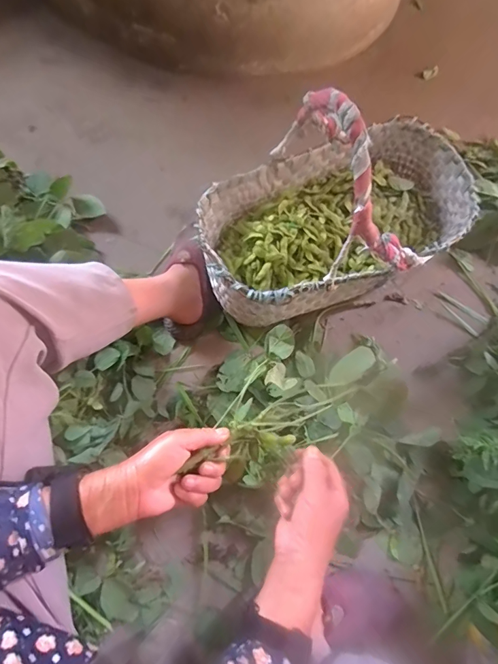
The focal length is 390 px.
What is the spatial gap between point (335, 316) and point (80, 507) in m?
0.562

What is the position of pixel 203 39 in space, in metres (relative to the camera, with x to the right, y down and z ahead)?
(-0.112, -0.724, 0.958)

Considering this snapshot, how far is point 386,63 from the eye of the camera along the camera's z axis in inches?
42.94

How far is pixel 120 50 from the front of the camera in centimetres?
110.1

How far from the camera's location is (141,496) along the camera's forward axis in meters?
0.379

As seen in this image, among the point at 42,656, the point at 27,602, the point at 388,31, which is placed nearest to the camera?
the point at 42,656

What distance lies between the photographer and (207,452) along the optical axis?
1.363ft

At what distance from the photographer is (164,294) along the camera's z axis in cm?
63.5

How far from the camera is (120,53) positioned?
111.0cm

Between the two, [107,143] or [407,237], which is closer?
[407,237]

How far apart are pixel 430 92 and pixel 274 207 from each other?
27.37 inches

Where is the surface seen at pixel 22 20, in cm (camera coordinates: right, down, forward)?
(-69.5, -95.9, 119.1)

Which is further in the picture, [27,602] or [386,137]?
[386,137]

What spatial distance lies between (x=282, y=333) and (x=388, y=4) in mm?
1140

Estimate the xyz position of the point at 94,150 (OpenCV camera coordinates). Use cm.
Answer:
(-38.1, -44.7, 95.3)

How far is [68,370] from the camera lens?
649 mm

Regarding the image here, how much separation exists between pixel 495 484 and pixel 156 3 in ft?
4.030

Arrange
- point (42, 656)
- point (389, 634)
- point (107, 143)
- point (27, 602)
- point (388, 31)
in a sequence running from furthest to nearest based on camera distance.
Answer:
1. point (388, 31)
2. point (107, 143)
3. point (389, 634)
4. point (27, 602)
5. point (42, 656)

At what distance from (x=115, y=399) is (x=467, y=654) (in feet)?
2.196

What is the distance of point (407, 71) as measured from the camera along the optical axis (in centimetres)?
109.9

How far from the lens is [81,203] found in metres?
0.830

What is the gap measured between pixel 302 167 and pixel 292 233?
141mm

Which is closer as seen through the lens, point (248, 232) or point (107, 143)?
point (248, 232)
